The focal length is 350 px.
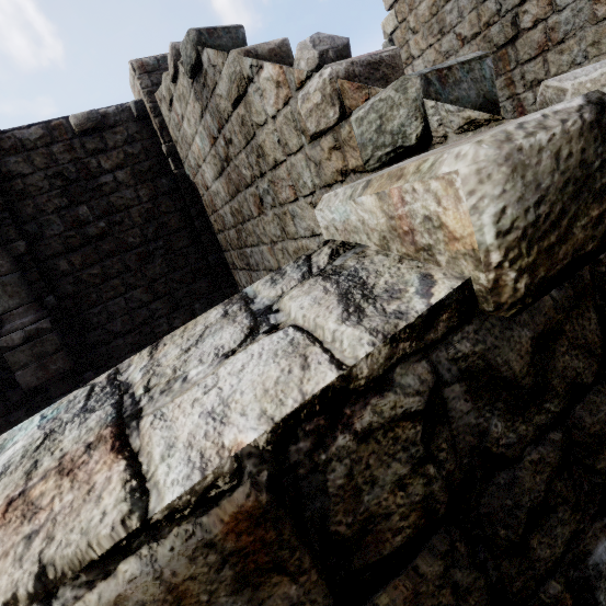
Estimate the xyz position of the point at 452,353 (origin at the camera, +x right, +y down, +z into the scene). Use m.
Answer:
(0.38, 0.13, 0.89)

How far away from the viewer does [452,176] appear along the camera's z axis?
81cm

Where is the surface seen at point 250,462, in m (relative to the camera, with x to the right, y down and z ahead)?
(-0.10, 0.31, 0.70)

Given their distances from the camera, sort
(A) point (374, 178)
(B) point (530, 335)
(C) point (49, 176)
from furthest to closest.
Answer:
(C) point (49, 176)
(A) point (374, 178)
(B) point (530, 335)

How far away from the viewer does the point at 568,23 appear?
4914mm

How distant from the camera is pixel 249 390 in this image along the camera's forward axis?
81cm

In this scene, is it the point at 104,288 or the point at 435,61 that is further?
the point at 104,288

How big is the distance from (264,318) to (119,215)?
9.21 m

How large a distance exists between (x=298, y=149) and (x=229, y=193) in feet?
9.84

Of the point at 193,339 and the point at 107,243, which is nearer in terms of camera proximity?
the point at 193,339

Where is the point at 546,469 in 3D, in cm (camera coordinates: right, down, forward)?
(76, 52, 111)

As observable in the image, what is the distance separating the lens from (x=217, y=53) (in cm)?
444

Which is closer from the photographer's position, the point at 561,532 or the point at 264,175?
the point at 561,532

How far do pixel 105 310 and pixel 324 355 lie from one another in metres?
9.44

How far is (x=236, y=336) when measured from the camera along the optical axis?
1006 mm

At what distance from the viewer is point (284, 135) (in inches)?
153

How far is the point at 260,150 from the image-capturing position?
4574 mm

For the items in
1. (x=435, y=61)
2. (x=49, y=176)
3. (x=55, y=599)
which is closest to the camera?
(x=55, y=599)

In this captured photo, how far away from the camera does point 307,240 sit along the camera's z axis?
178 inches

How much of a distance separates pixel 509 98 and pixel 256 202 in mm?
5011

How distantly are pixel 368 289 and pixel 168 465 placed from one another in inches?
25.3

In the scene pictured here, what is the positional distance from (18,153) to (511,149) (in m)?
10.3

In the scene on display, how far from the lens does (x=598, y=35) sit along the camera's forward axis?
4665 mm
